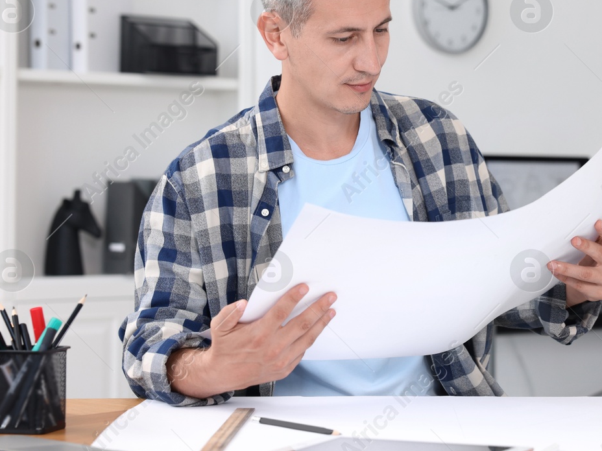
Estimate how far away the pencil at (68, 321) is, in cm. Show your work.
Opposite edges: (85, 295), (52, 348)
Actual size across the line of sight ≈ 7.3 cm
Size in pixels = √((85 - 52)² + (348 - 295)²) = 62 px
Focal length ≈ 930 px
Depth = focal length × actual size / size in pixels = 930 × 7.3 / 62 = 109.5 cm
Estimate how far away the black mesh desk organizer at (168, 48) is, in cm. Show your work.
Opposite edges: (120, 45), (217, 48)
Actual size across the line of sight ≈ 33.0 cm
Size in pixels = √((217 - 120)² + (48 - 45)²) = 97 px
Depth = focal length × actual size / size in pixels = 930 × 33.0 / 97 = 316.4 cm
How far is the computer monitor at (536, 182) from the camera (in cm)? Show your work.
Opposite edges: (484, 157), (588, 158)
Actual size across the line of sight ≈ 38.0 cm
Size in pixels = √((588 - 484)² + (158 - 157)²) = 104 px
Depth = focal length × actual size / size in pixels = 930 × 38.0 / 104 = 339.8 cm
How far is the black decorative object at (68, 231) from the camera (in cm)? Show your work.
Opposite edges: (81, 198), (45, 274)
Actual size across the line of sight ≈ 27.4 cm
Size in pixels = √((81 - 45)² + (274 - 198)²) = 84 px
Depth = focal length × actual size / size in pixels = 930 × 27.4 / 84 = 303.4 cm
